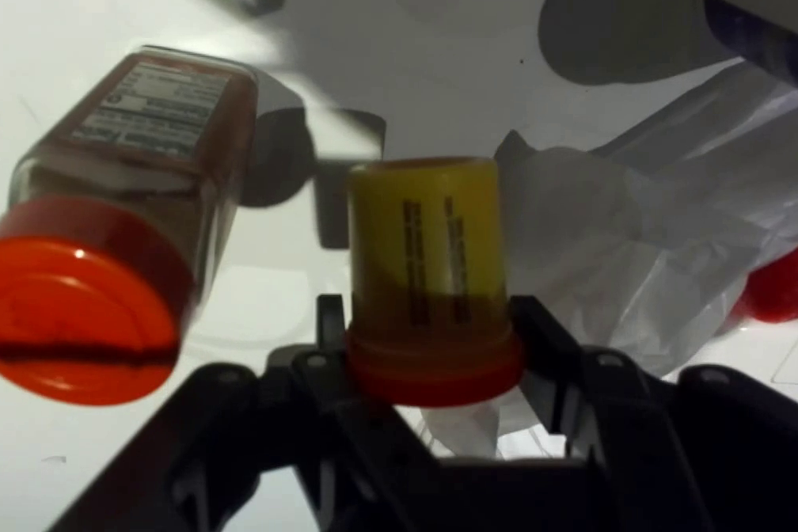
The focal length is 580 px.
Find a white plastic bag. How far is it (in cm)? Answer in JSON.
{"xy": [645, 220], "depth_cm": 15.7}
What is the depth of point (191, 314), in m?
0.12
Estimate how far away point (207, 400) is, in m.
0.11
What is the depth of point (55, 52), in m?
0.19
